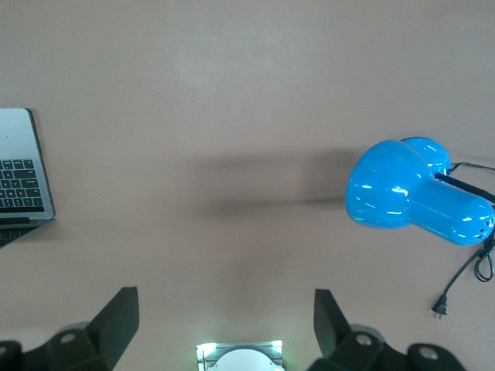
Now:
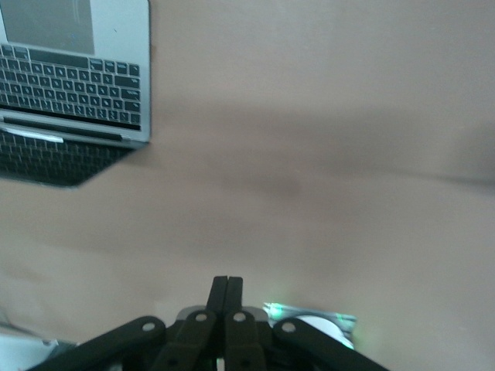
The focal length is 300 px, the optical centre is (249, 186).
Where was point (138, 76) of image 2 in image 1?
[32, 168]
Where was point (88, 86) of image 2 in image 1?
out of view
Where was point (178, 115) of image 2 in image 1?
[73, 192]
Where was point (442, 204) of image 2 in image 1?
[311, 223]
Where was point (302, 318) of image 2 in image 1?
[232, 352]
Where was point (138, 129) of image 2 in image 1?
[42, 209]
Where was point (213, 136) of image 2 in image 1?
[106, 204]
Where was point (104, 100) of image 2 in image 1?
[8, 191]
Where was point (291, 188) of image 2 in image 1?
[183, 234]
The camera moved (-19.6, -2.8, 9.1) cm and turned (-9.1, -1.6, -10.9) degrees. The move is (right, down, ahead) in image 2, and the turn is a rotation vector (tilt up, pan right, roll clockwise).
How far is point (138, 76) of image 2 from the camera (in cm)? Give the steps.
In image 1: (32, 168)
Lens distortion: small
Corrected for the turn = (32, 168) rotated by (9.1, 1.6, 10.9) degrees = (49, 79)
Parallax in x = 49 - 138 = -89 px
Pixels from centre = 49 - 249 = -200 px
Depth = (focal length * move right - pixels from centre * move ahead) / parallax = (300 * (-19.6) - (-200) * 9.1) / (-89) = (-5880 - (-1820)) / (-89) = -4060 / (-89) = 45.6 cm
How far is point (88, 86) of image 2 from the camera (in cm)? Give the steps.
In image 1: out of view, so can't triangulate
Depth ~ 46.3 cm
